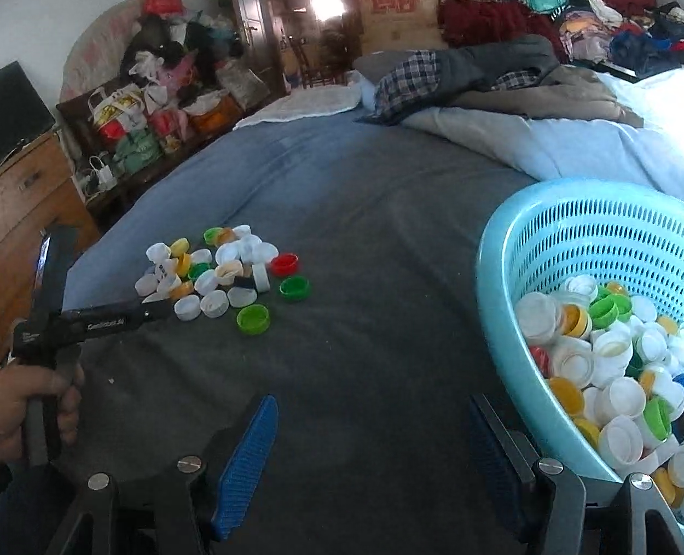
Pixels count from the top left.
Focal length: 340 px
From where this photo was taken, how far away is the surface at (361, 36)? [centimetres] The z-distance from the camera to the surface at (361, 36) is 140.9 centimeters.
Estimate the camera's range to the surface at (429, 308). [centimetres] The surface at (429, 308) lies at roughly 29.1 centimeters from the camera.
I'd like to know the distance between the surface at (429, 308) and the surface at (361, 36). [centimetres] Going straight from the surface at (429, 308) to the surface at (361, 36) covers 169.7 centimeters.
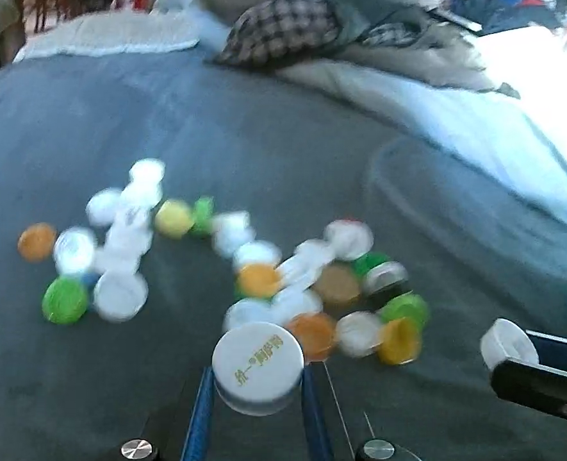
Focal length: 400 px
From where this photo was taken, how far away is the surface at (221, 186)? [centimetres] The z-distance from the camera to the surface at (221, 186) is 37.3 centimeters.
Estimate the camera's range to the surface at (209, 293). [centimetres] The surface at (209, 293) lies at roughly 25.9 centimeters from the camera.
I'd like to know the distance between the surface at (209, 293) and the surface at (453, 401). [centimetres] Going straight from the surface at (209, 293) to the surface at (453, 401) covers 18.0 centimeters.
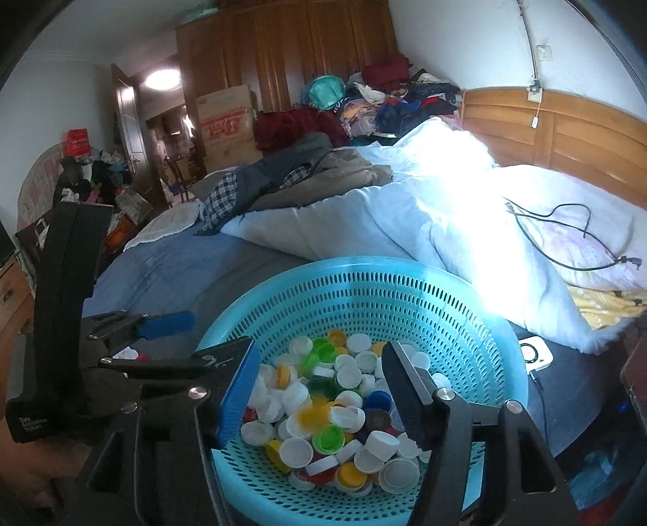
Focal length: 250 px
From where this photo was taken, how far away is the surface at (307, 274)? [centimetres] The z-distance from the camera to the surface at (307, 274) is 36.4 centimeters.
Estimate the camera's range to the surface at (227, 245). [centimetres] The surface at (227, 245) lies at roughly 73.9 centimeters from the camera.
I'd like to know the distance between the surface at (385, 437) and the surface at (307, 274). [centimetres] Going straight from the surface at (385, 437) to the surface at (307, 274) covers 24.4 centimeters.
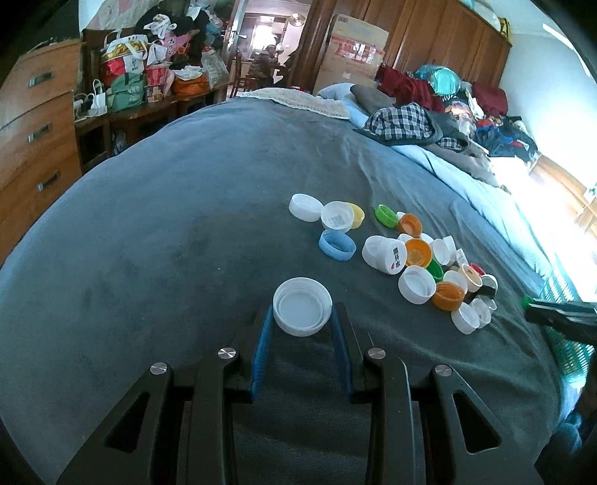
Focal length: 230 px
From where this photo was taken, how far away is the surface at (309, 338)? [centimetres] The z-distance from the camera to the surface at (309, 338) is 12.0 centimeters.
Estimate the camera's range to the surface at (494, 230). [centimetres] The surface at (494, 230) lies at roughly 47.0 centimeters from the camera.
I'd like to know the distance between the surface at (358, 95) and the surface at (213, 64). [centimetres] Going straight from the surface at (358, 95) to the surface at (213, 64) covers 122.2 centimeters.
